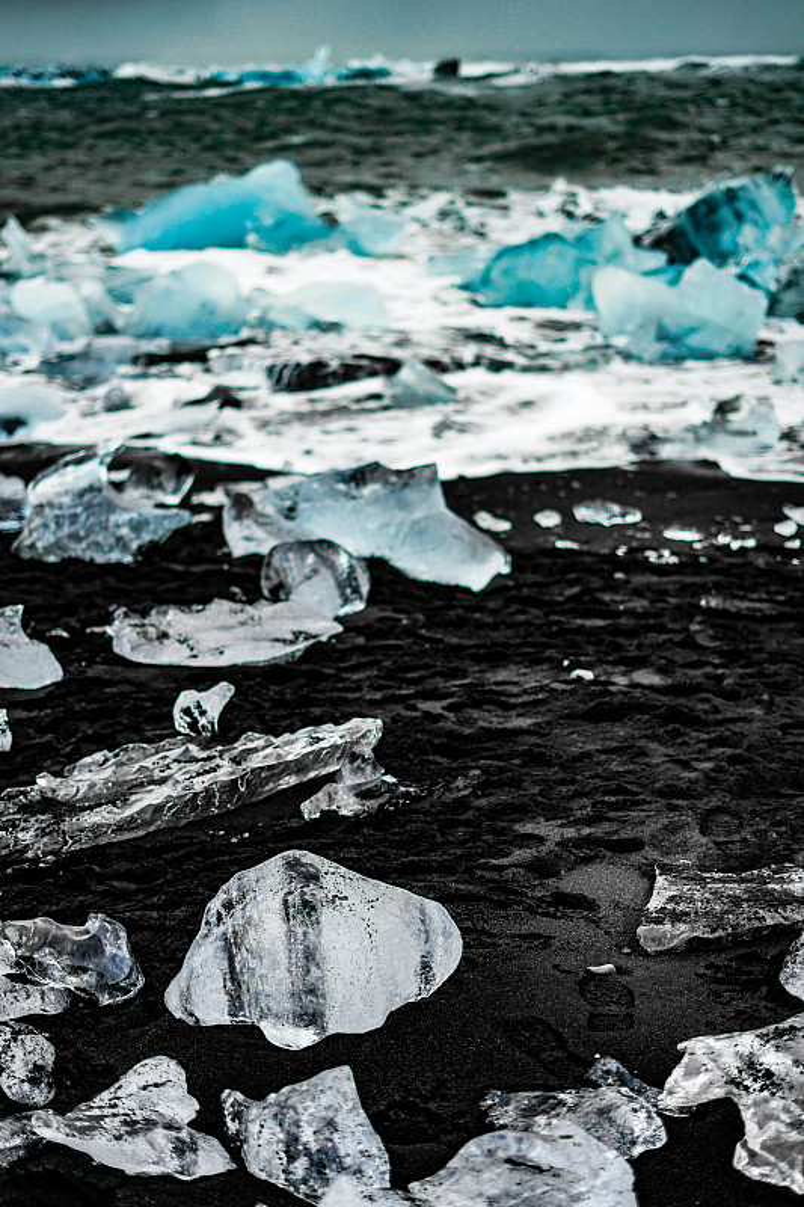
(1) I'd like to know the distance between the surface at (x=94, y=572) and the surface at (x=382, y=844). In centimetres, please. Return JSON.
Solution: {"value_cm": 155.7}
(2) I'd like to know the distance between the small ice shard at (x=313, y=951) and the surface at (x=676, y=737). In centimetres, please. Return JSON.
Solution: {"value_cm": 120.9}
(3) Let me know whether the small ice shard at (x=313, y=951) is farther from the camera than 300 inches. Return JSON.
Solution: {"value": false}
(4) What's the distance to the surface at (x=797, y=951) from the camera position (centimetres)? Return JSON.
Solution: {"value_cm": 358.2}
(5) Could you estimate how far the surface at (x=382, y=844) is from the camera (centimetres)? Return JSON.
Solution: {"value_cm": 391.6}
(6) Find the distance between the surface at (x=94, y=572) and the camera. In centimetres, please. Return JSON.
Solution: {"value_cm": 508.0}
